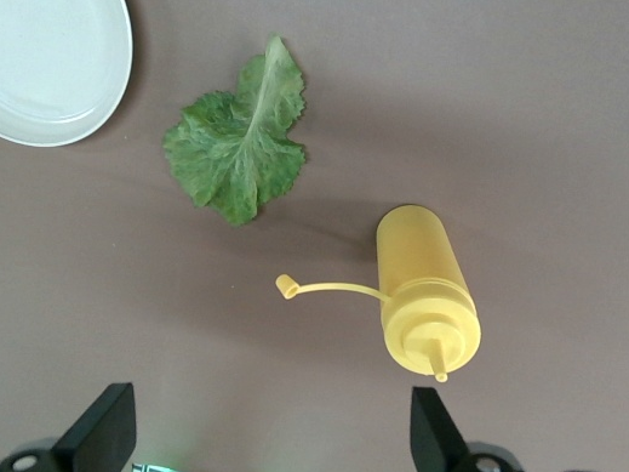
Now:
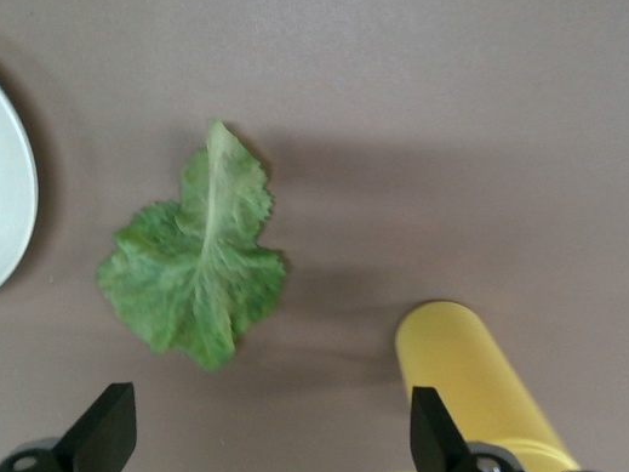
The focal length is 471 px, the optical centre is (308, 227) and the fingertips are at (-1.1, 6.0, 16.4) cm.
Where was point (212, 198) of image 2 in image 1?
[261, 94]
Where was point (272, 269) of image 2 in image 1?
[295, 158]
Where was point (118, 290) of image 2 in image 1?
[176, 154]
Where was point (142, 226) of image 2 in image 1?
[203, 107]
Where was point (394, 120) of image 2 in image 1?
[407, 59]
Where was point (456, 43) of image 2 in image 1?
[465, 7]
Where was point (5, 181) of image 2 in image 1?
[105, 53]
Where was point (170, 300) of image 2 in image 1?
[214, 167]
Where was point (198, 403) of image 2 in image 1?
[220, 252]
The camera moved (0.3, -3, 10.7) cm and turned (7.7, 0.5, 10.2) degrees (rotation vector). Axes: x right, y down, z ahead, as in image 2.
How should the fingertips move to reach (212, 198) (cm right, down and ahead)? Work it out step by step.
Same point in image 1: (261, 94)
Lens distortion: small
Without the rotation = (261, 94) rotated by (-7.7, -0.5, -10.2) degrees = (241, 170)
Disparity in x = 241 − 212 = 29 px
Pixels from centre = 241 − 308 = -67 px
Depth = (focal length × move right − pixels from centre × move ahead) ÷ disparity = (471 × 0.3 − (-67) × 10.7) ÷ 29 = (141.3 − (-716.9)) ÷ 29 = 858.2 ÷ 29 = 29.6 cm
Right of the camera = (x − centre x) × depth ÷ focal length = (212 − 308) × 29.6 ÷ 471 = -6.0 cm
Down from the camera = (y − centre y) × depth ÷ focal length = (198 − 227) × 29.6 ÷ 471 = -1.8 cm
Offset = (right, down, depth) − fingertips = (-6.0, -1.8, 29.6) − (-1.1, 6.0, 16.4) = (-4.9, -7.8, 13.2) cm
Between the fingers? no
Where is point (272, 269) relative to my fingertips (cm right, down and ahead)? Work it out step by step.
Same point in image 1: (295, 158)
Lens distortion: small
Without the rotation = (295, 158) rotated by (-7.7, -0.5, -10.2) degrees = (285, 225)
Disparity in y = 225 − 269 = -44 px
Pixels from centre = 225 − 227 = -2 px
Depth = (focal length × move down − pixels from centre × move ahead) ÷ disparity = (471 × (-3) − (-2) × 10.7) ÷ (-44) = (-1413 − (-21.4)) ÷ (-44) = -1391.6 ÷ (-44) = 31.6 cm
Right of the camera = (x − centre x) × depth ÷ focal length = (272 − 308) × 31.6 ÷ 471 = -2.4 cm
Down from the camera = (y − centre y) × depth ÷ focal length = (269 − 227) × 31.6 ÷ 471 = 2.8 cm
Offset = (right, down, depth) − fingertips = (-2.4, 2.8, 31.6) − (-1.1, 6.0, 16.4) = (-1.3, -3.2, 15.2) cm
Between the fingers? no
